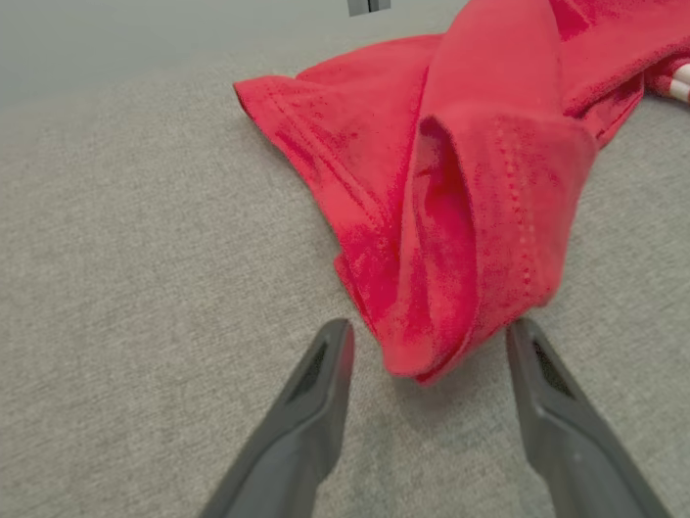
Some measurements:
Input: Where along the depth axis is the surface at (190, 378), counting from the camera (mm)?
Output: Approximately 150 millimetres
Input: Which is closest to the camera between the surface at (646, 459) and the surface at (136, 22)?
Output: The surface at (646, 459)
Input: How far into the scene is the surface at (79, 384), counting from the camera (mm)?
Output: Approximately 155 millimetres
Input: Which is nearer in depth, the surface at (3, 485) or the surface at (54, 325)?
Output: The surface at (3, 485)
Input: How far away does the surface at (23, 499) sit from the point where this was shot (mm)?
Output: Approximately 134 millimetres
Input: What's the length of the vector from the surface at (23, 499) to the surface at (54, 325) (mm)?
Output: Approximately 56 millimetres
